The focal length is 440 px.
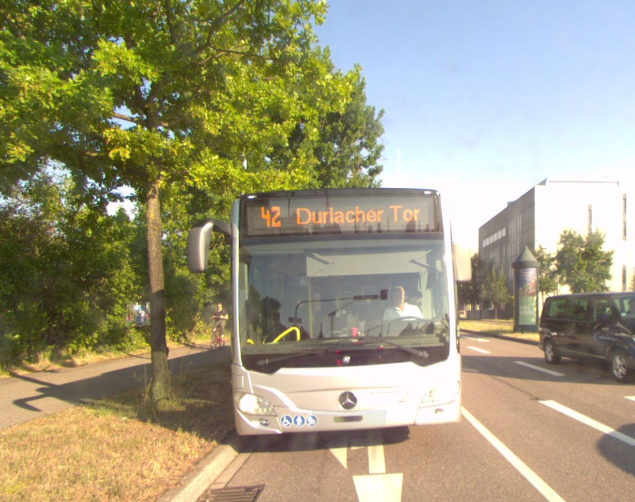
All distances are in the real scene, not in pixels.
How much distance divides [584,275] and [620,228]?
40.2 metres

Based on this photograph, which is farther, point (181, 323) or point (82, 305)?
point (181, 323)

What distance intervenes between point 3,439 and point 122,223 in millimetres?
16705

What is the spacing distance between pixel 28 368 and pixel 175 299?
27.9 ft

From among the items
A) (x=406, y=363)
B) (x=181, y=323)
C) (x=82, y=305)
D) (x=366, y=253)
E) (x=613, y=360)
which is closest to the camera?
(x=406, y=363)

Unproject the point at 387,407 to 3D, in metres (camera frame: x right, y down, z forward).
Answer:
(0.75, 1.60, 4.32)

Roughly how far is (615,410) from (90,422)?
796 cm

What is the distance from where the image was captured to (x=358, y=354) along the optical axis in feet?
14.3

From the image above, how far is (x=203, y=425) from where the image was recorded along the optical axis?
6254 mm

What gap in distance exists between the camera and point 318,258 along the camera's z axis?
4766mm

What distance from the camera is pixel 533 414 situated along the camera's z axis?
20.4 feet

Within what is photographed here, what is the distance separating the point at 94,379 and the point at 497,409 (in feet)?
29.9

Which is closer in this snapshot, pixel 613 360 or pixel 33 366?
pixel 613 360

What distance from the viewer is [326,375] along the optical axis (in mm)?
4427

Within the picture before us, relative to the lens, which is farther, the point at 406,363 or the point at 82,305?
the point at 82,305

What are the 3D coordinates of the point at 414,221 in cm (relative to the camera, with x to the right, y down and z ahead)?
(109, -32, 480)

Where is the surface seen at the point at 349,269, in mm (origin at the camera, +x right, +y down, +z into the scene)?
(407, 208, 4933)

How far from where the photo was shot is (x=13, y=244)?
11857 mm

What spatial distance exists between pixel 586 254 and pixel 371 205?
48.9 metres

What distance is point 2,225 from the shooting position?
10720 millimetres

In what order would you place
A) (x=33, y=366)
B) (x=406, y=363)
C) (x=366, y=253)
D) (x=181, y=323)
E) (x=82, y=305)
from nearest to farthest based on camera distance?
(x=406, y=363) < (x=366, y=253) < (x=33, y=366) < (x=82, y=305) < (x=181, y=323)

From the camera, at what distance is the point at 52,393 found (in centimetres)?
916

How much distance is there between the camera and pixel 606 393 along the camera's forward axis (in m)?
7.36
